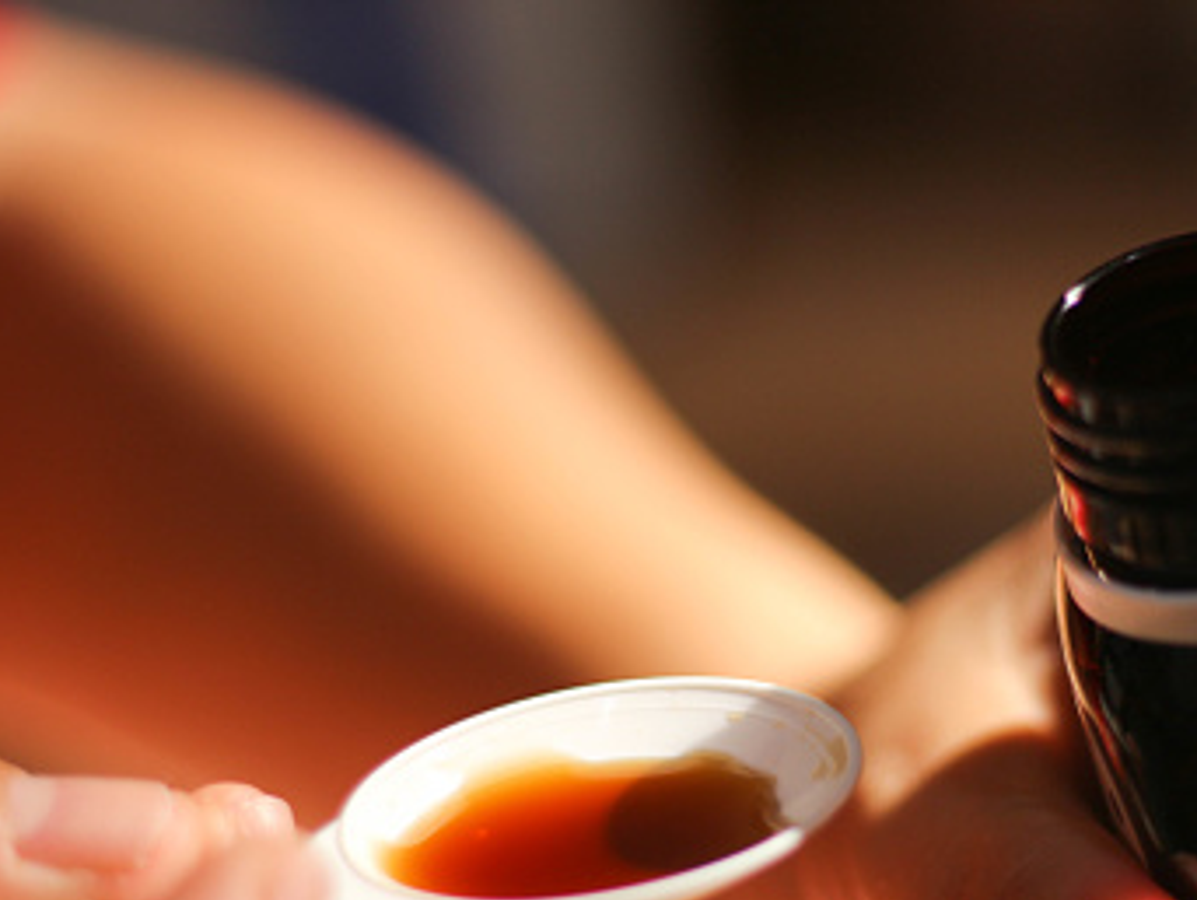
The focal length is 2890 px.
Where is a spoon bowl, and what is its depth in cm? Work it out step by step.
Position in the image: (593, 733)
Edges: (334, 852), (852, 733)
Size in the image = sqrt((852 - 334)^2 + (852 - 733)^2) = 531 px
Physical size ≈ 4.5 cm
Distance from the camera = focal length * physical size / size in the image = 2890 * 4.5 / 531 = 24.5 cm
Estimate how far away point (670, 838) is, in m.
0.237
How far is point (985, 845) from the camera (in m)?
0.293
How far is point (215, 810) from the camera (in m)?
0.224
